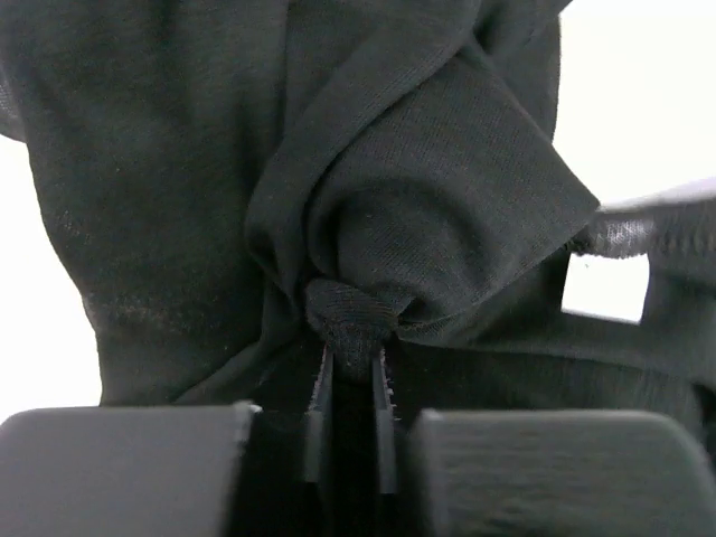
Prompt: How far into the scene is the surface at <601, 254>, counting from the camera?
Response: 13.5 centimetres.

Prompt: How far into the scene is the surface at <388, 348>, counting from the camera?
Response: 10.9 centimetres.

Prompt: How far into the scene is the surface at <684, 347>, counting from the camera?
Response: 14.4 centimetres.

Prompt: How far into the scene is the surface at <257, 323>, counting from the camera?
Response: 12.5 centimetres.

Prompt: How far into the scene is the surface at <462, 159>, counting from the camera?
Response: 10.1 centimetres.

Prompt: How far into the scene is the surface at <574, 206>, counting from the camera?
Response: 10.5 centimetres.

